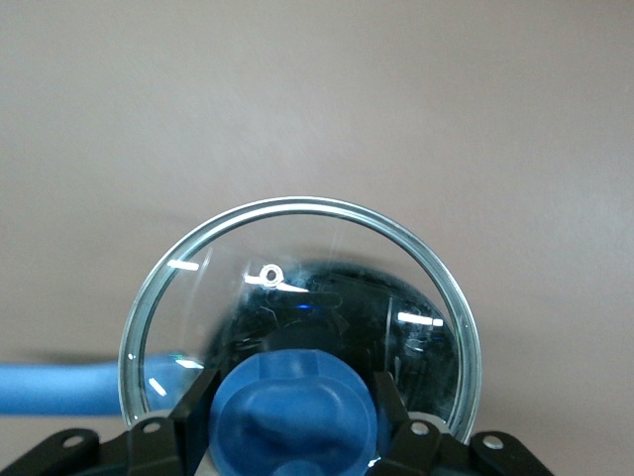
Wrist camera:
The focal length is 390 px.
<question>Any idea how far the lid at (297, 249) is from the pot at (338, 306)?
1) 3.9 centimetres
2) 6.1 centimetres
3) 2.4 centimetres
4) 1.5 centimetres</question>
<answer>2</answer>
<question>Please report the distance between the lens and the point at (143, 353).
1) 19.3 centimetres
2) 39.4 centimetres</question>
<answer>1</answer>
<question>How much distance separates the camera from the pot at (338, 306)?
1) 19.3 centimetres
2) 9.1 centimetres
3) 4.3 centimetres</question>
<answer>1</answer>
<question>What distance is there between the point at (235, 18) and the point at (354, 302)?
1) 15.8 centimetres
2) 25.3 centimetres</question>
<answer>2</answer>
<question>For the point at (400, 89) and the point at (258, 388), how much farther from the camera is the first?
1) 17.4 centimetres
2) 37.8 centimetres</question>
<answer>1</answer>
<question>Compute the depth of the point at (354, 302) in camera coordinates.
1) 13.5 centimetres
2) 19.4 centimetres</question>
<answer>2</answer>
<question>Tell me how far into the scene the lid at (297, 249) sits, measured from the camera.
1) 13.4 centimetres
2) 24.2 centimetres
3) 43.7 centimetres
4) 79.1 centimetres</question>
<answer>2</answer>
